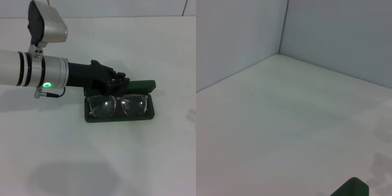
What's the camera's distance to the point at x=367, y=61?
681 millimeters
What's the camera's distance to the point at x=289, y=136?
394 millimeters
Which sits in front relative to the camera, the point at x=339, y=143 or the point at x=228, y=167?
the point at x=228, y=167
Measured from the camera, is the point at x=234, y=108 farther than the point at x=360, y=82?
no
